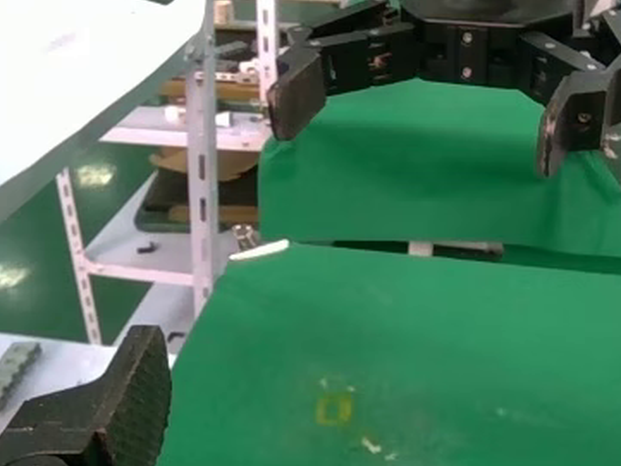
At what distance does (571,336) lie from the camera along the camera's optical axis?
747 mm

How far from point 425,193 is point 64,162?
0.96m

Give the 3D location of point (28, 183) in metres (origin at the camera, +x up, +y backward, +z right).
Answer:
(0.027, -0.439, -0.160)

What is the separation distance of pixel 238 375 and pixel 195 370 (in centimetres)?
4.1

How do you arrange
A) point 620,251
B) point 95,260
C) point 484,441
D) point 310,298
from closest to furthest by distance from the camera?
point 484,441, point 310,298, point 620,251, point 95,260

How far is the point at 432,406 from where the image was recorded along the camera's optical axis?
65.8cm

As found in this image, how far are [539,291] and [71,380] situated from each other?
0.53 metres

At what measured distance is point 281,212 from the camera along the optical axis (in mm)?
1428

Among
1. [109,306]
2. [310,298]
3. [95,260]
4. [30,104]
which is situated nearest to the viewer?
[30,104]

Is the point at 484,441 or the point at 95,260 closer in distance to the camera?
the point at 484,441

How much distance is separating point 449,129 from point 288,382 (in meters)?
0.74

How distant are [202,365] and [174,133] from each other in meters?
0.88

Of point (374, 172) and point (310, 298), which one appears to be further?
point (374, 172)

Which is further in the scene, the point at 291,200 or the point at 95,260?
the point at 95,260

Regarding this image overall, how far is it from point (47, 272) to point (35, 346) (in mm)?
1565

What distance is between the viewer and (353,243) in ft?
4.72

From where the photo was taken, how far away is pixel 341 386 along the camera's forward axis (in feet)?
2.23

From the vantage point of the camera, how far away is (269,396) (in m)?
0.67

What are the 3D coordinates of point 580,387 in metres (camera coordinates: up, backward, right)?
(-0.146, -0.680, 0.255)

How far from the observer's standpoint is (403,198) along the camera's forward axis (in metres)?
1.38

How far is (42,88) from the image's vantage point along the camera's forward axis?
1.780 feet

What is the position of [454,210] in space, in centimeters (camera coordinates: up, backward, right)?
(3.9, -137.2, 26.8)

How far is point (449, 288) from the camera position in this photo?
818 millimetres
